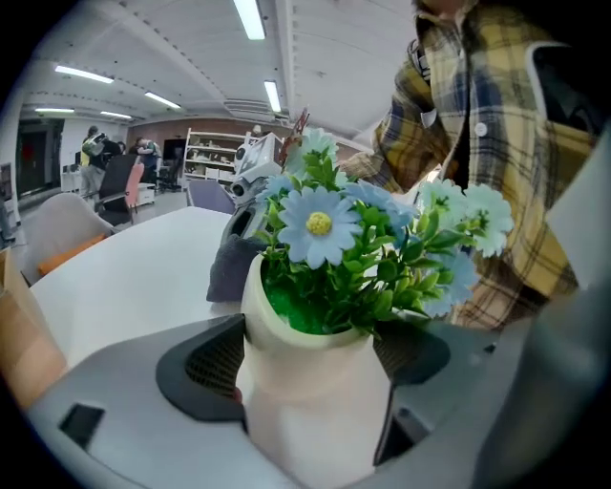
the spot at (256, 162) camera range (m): 0.176
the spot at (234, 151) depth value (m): 3.441
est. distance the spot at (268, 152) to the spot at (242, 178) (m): 0.052
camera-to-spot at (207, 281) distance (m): 0.171
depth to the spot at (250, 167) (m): 0.179
